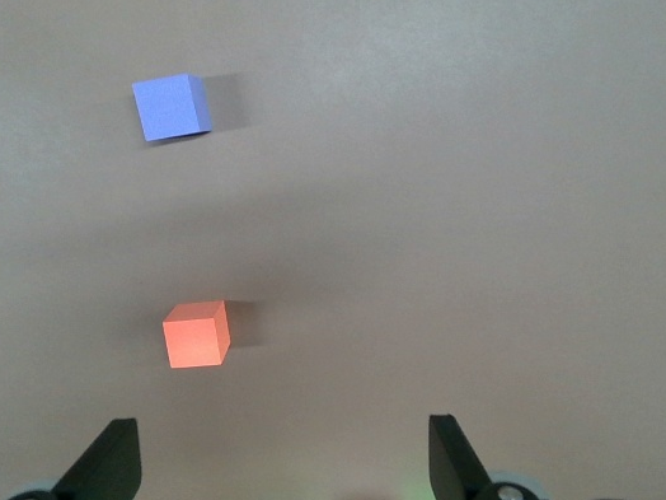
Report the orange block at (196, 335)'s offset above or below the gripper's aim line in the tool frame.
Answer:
down: 9.4cm
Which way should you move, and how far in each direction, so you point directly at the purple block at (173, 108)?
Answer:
left: 13.5cm and up: 16.0cm
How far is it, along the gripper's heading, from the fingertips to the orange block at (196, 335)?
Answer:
40.8cm
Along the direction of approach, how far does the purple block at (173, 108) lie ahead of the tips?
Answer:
36.7cm
